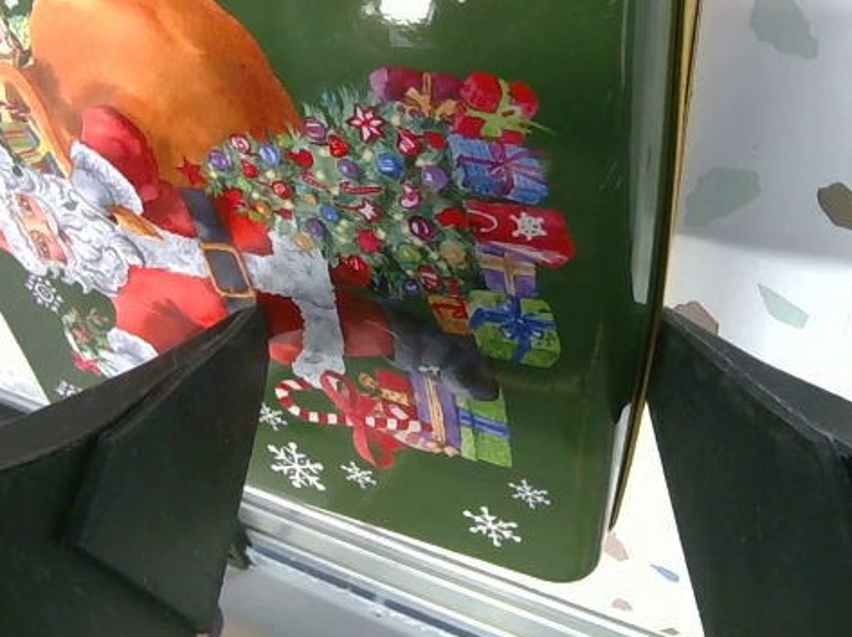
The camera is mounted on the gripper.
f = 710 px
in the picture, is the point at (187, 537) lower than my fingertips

Yes.

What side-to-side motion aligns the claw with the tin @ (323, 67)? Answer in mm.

Roughly 19 mm to the left for the tin @ (323, 67).

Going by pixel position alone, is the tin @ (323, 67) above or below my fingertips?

The tin @ (323, 67) appears above the fingertips in the photo.

